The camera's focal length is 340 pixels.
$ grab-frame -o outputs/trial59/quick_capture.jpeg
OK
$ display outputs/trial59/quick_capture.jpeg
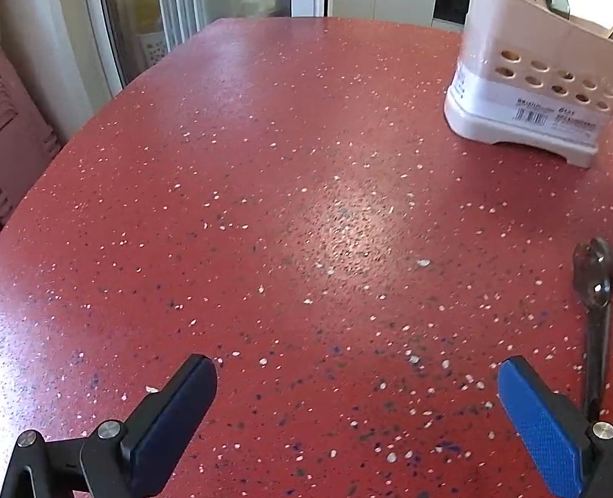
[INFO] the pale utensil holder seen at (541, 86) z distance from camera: 19.3 centimeters
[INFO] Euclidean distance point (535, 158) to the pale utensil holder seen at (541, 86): 6.9 centimeters
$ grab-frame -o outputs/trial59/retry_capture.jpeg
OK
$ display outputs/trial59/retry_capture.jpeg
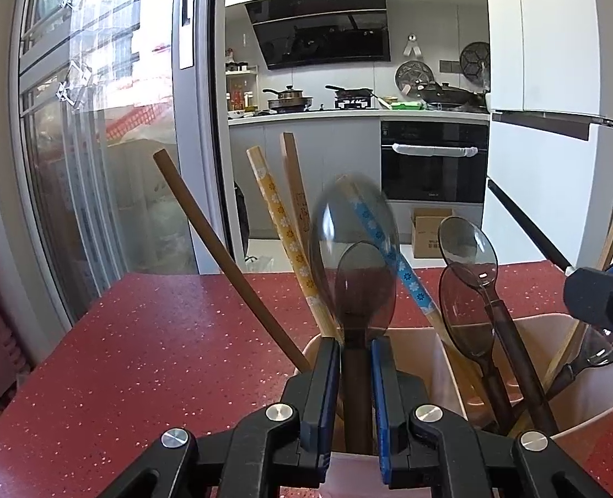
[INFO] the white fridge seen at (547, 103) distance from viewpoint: 57.8 centimeters
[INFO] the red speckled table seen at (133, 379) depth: 32.2 centimeters
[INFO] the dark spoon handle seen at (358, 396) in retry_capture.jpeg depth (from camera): 11.0 centimeters
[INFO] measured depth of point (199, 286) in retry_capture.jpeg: 51.4 centimeters
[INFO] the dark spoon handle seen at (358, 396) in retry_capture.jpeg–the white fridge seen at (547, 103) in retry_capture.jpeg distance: 79.6 centimeters
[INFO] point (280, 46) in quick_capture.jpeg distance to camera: 40.9 centimeters
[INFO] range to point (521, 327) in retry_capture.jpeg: 15.5 centimeters
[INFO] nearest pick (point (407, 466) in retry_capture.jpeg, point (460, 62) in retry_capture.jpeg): Point (407, 466) in retry_capture.jpeg
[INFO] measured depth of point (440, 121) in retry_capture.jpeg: 160.7 centimeters
